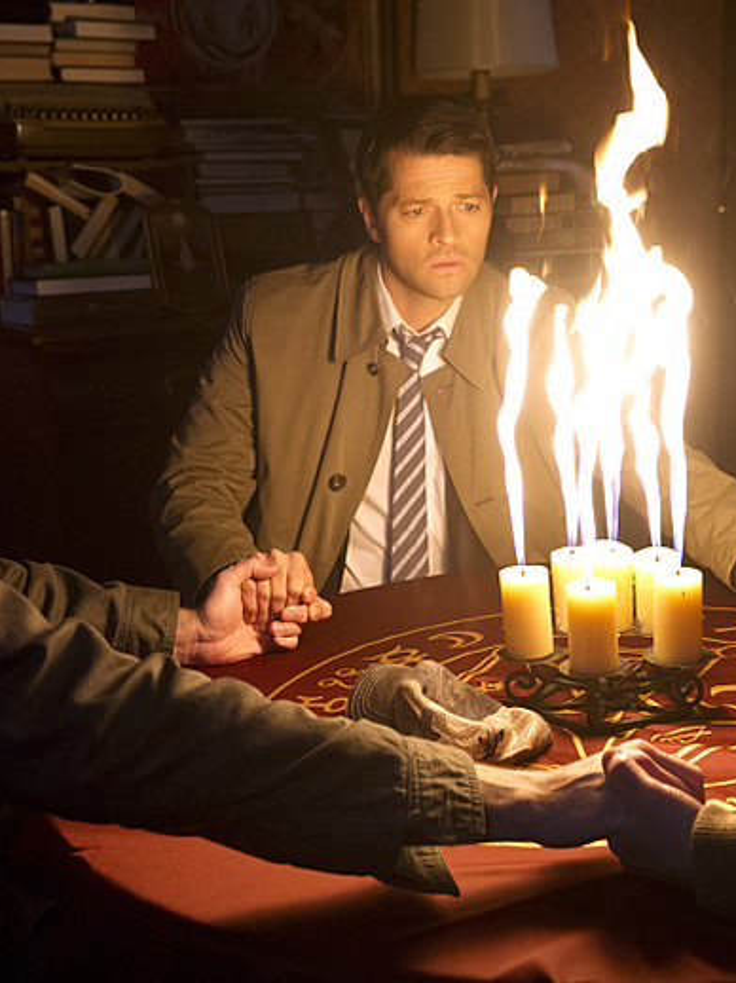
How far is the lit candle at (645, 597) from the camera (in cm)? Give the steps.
Edges: (673, 549), (639, 632)
True size ≈ 9.0 cm
Apparent size = √((673 − 639)² + (632 − 549)²) = 90 px
Focal length ≈ 1640 px
Distance from the camera = focal length × true size ÷ apparent size = 1640 × 9.0 ÷ 90 = 164.0 cm
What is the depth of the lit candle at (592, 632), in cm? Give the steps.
Edges: (590, 576), (594, 676)
True size ≈ 9.4 cm
Apparent size = √((594 − 590)² + (676 − 576)²) = 100 px
Distance from the camera = focal length × true size ÷ apparent size = 1640 × 9.4 ÷ 100 = 154.2 cm
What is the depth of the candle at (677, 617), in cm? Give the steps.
Edges: (679, 566), (678, 667)
True size ≈ 9.6 cm
Apparent size = √((679 − 678)² + (667 − 566)²) = 101 px
Distance from the camera = focal length × true size ÷ apparent size = 1640 × 9.6 ÷ 101 = 155.9 cm
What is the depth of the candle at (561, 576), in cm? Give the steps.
Edges: (563, 546), (563, 633)
True size ≈ 8.9 cm
Apparent size = 633 − 546 = 87 px
Distance from the camera = focal length × true size ÷ apparent size = 1640 × 8.9 ÷ 87 = 167.8 cm
